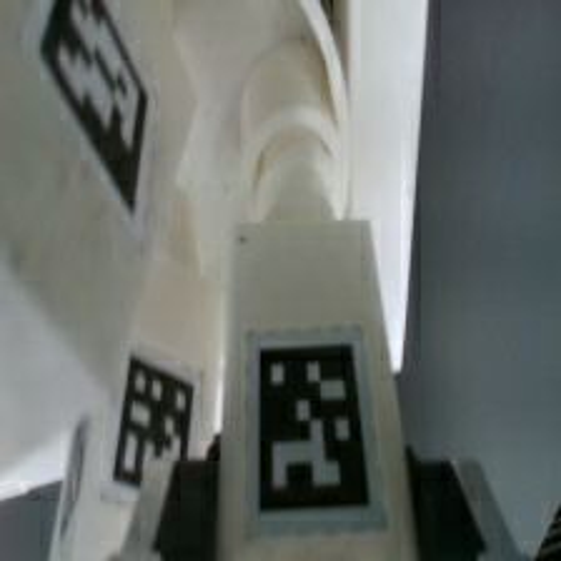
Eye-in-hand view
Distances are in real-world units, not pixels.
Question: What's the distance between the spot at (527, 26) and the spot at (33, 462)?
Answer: About 219mm.

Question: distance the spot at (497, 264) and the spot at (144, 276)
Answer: About 179mm.

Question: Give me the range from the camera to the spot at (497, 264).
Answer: About 194mm.

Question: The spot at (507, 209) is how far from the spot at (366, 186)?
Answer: About 91mm.

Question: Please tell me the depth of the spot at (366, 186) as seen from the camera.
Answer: About 126mm.

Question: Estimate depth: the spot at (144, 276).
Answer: About 68mm.

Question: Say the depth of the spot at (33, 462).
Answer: About 171mm.

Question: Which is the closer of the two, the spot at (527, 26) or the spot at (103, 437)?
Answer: The spot at (103, 437).

